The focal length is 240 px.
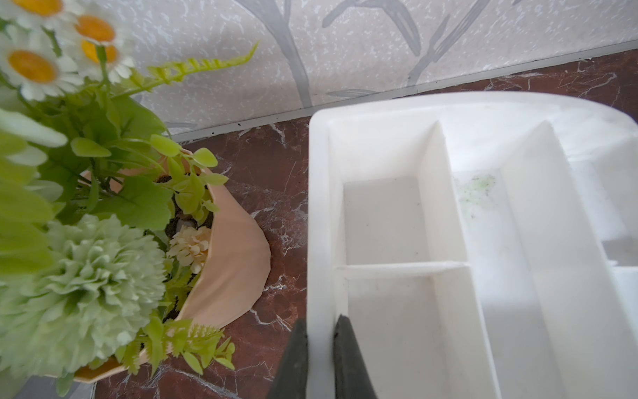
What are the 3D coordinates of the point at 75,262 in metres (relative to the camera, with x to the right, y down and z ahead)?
(-0.098, 0.024, 0.097)

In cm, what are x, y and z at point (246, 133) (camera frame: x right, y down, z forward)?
(-14.3, -12.2, 46.8)

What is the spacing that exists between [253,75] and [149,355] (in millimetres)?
394

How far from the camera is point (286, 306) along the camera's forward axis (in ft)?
1.132

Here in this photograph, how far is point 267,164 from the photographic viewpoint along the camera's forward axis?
0.435m

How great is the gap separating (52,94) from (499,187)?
0.223m

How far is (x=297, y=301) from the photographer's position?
34.5cm

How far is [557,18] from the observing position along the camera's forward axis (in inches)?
14.01

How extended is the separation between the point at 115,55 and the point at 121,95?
3.9 cm

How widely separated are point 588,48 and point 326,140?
1.930ft

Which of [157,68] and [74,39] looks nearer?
[74,39]

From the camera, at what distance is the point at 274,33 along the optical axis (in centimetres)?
35.4

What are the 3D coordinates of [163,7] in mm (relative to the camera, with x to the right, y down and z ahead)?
(-205, -238, 313)

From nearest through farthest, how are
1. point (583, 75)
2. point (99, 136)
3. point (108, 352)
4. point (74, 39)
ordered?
point (74, 39)
point (108, 352)
point (99, 136)
point (583, 75)

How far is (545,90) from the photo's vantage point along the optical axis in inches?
14.73

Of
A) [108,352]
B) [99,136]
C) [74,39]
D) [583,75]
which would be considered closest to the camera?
[74,39]

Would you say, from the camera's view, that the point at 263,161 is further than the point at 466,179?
Yes

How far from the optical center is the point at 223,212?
219 mm

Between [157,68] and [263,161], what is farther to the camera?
[263,161]

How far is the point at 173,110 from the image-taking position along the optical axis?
470mm

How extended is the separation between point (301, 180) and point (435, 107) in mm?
309

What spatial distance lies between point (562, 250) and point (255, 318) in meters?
0.345

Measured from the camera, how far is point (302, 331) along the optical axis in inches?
3.36
